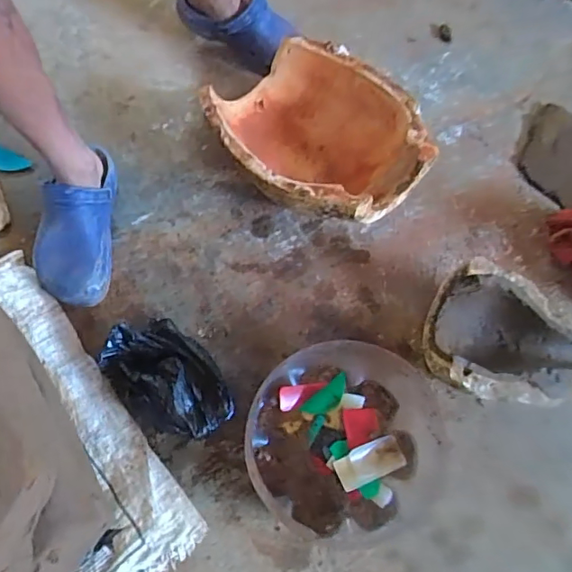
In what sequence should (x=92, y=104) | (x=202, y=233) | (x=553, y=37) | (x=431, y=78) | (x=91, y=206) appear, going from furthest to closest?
(x=553, y=37) > (x=431, y=78) > (x=92, y=104) > (x=202, y=233) > (x=91, y=206)

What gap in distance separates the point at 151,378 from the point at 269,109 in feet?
1.705

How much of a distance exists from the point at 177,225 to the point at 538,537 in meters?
0.693

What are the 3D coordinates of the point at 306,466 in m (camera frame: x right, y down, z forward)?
(0.027, 0.244, 0.668)

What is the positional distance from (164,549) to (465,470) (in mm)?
424

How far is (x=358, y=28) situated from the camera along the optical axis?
3.702ft

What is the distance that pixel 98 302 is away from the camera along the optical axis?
0.744m

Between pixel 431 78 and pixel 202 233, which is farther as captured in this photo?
pixel 431 78

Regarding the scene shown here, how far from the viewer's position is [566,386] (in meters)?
0.717

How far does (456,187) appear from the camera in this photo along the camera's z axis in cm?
92.7

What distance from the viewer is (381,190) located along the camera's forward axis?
82.3 centimetres

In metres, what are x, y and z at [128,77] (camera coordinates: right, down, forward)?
(-0.303, -0.394, 0.973)

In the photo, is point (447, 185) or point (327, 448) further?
point (447, 185)

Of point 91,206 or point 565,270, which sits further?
point 565,270

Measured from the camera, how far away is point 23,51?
577mm

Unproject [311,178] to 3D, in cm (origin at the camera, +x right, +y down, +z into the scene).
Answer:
(4.1, -18.1, 88.2)

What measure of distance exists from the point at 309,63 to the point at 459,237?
390 millimetres

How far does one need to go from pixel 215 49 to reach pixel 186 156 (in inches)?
9.07

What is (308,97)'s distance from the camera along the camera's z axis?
89.6 cm

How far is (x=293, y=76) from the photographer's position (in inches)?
35.36

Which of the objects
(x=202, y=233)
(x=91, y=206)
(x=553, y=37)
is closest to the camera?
(x=91, y=206)

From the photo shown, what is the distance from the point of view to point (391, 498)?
2.164 feet

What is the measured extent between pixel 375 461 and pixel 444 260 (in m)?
0.363
